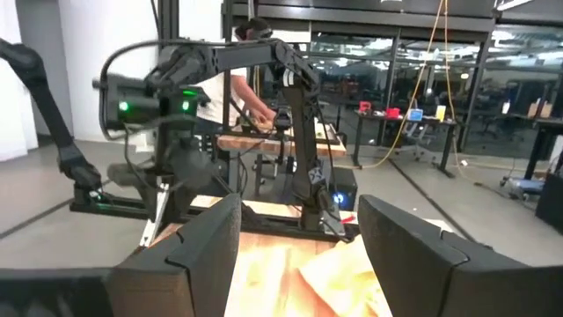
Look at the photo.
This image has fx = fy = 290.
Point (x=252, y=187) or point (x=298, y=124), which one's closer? Point (x=298, y=124)
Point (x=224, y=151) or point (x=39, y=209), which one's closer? Point (x=224, y=151)
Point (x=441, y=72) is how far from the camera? 4.25 meters
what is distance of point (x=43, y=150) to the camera 3.83 meters
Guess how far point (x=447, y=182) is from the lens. 3.74 meters
